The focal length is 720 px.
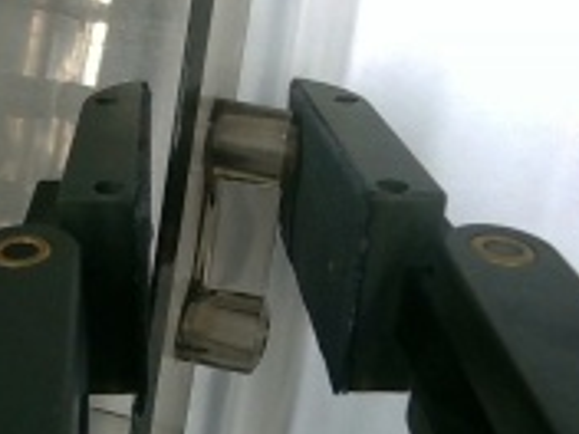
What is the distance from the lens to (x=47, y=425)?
2.14 inches

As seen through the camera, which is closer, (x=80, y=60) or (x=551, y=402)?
(x=551, y=402)

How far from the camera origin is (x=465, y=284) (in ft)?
0.248

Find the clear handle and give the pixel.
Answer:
(228,258)

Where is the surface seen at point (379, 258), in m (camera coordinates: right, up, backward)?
(0.010, -0.005, -0.084)

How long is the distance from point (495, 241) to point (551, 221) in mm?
41

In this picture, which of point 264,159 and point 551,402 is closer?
point 551,402

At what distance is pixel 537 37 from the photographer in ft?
0.380

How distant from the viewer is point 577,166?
118mm

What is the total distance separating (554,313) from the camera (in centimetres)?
7.2

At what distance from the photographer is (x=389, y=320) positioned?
3.42 inches

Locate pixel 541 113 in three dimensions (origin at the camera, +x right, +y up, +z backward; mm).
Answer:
(38, 16, -117)

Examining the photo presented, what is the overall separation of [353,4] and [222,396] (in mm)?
67

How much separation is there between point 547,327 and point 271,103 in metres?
0.056

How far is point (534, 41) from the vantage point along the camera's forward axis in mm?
116

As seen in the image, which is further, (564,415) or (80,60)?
(80,60)

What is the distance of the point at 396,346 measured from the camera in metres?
0.088

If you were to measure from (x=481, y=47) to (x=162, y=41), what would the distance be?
0.164 feet
